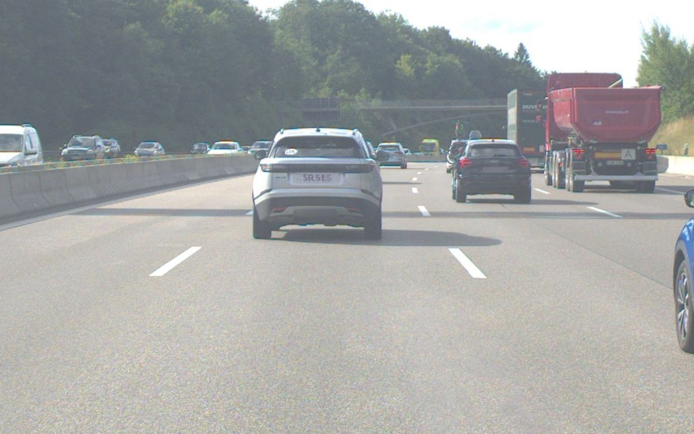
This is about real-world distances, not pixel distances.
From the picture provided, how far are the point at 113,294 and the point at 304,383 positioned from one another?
7261 mm

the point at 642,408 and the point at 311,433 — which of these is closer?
the point at 311,433

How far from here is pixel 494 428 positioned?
1077 cm

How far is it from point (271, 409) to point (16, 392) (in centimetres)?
163

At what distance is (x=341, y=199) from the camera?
28.4 m

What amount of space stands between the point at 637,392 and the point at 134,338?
14.8 ft

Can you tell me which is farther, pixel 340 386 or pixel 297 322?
pixel 297 322

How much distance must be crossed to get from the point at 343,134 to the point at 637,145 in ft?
100.0

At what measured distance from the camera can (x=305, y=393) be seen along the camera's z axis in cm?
1227

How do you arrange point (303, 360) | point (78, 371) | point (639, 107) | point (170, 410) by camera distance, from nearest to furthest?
1. point (170, 410)
2. point (78, 371)
3. point (303, 360)
4. point (639, 107)

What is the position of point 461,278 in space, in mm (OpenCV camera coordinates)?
(1237, 660, 22208)

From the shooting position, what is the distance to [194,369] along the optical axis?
531 inches

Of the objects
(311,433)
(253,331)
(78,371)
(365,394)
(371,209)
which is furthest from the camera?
(371,209)

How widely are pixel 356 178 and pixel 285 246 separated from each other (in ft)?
4.42

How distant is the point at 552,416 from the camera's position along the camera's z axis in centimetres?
1133

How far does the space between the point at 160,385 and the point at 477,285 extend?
8.89 metres

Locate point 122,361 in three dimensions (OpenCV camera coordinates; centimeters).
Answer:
(-152, 97, 1397)

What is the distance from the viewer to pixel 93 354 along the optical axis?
564 inches

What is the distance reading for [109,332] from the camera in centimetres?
1599

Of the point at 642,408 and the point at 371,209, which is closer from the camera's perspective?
the point at 642,408

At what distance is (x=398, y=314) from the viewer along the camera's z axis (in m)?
17.7

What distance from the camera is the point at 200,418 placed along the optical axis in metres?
11.2

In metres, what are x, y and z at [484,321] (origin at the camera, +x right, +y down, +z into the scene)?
(1.14, 0.86, 17.07)
